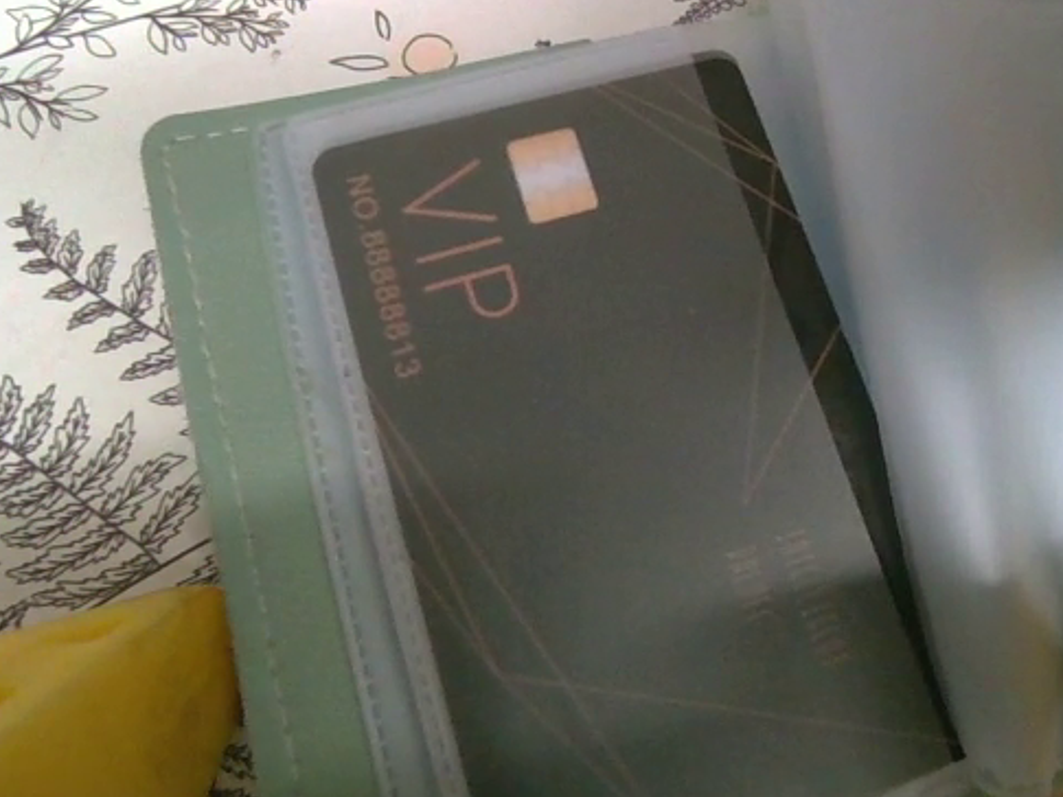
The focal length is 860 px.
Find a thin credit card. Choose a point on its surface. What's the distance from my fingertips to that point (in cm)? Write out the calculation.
Where the fingertips would meet: at (657, 620), depth ~ 9.4 cm
Thin credit card: at (625, 428), depth ~ 9.4 cm
Forward = object depth - fingertip depth = 9.4 - 9.4 = 0.0 cm
Right of the fingertips ~ -0.3 cm
Down from the fingertips ~ -2.1 cm
Straight-line distance = sqrt(forward**2 + right**2 + down**2) = sqrt(0.0**2 + (-0.3)**2 + (-2.1)**2) = 2.1 cm
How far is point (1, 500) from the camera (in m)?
0.099
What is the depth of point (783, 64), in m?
0.106
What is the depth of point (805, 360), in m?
0.097
